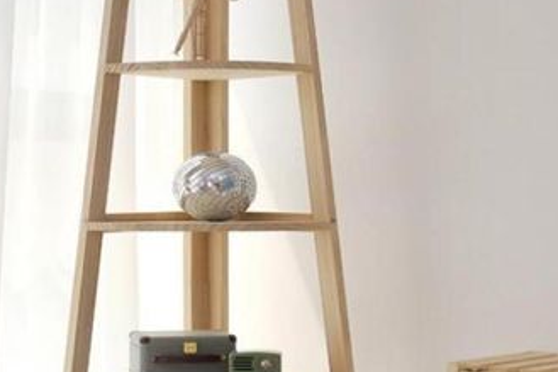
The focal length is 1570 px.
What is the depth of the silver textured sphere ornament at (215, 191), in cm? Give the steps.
Edge pixels: (172, 187), (257, 187)
True span ~ 16.9 cm
Span in pixels = 257 - 172 = 85 px
Depth = focal length * true span / span in pixels = 1570 * 16.9 / 85 = 312.2 cm
